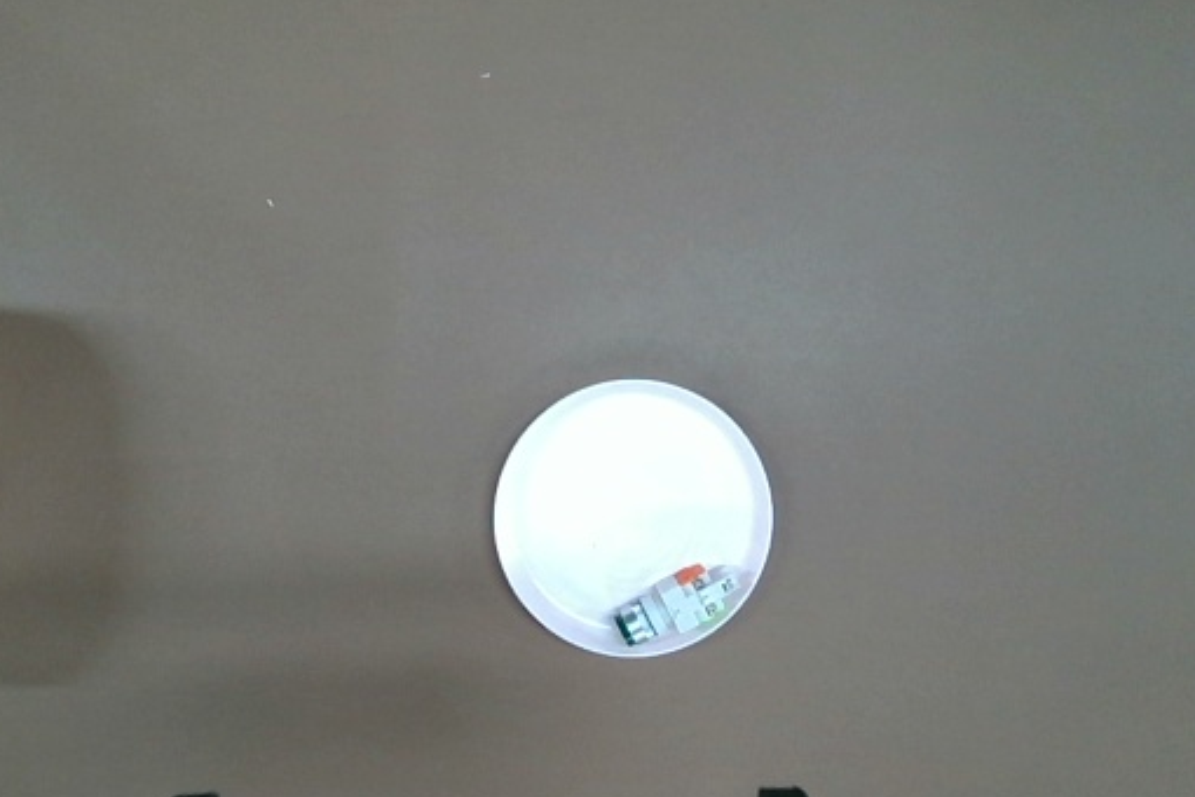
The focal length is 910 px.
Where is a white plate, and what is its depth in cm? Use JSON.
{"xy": [605, 486], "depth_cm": 61.3}
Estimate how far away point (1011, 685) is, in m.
0.623
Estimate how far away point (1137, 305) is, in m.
0.609
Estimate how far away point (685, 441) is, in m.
0.609
